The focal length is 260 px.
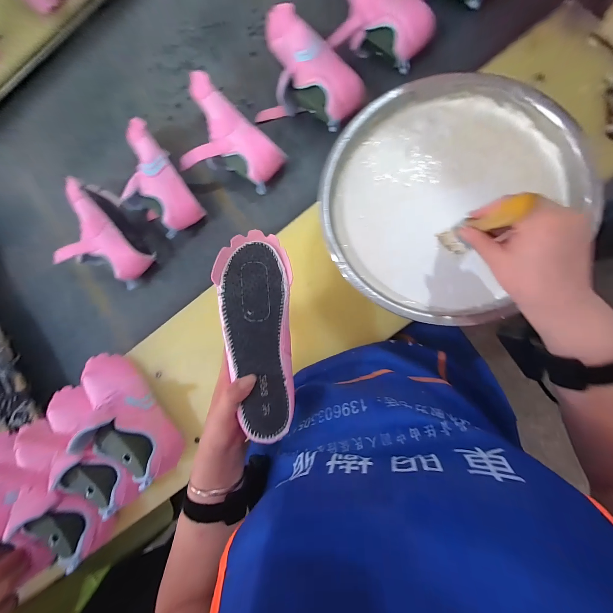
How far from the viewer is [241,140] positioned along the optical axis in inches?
18.86

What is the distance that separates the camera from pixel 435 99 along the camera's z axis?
38.1 centimetres

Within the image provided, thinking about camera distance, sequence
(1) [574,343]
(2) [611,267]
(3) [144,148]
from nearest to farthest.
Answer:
(1) [574,343], (3) [144,148], (2) [611,267]

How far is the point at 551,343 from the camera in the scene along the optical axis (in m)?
0.254

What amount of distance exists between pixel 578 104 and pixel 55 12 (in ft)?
3.551

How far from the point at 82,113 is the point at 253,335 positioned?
2.525ft

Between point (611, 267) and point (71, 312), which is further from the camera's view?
point (611, 267)

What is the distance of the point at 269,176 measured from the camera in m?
0.511

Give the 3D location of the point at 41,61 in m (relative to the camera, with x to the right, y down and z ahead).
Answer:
(-0.658, -0.609, 0.654)

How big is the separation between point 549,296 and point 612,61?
48.8 cm

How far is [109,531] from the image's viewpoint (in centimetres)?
45.5

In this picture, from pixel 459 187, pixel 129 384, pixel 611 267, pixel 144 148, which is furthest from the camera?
pixel 611 267

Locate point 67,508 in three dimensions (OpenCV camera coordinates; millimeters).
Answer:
(-391, 330, 430)

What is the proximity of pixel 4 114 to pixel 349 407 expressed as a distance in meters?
1.081

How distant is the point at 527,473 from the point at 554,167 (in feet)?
1.268

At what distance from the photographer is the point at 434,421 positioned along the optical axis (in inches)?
10.36

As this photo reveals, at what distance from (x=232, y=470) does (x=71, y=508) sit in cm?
33.5

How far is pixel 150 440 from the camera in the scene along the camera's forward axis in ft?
1.407

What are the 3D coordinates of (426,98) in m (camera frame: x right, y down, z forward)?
(0.174, -0.302, 0.381)

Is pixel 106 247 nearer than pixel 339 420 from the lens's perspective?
No

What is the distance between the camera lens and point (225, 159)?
1.709 feet

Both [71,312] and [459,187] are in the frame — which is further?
[71,312]

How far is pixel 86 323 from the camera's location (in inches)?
24.23
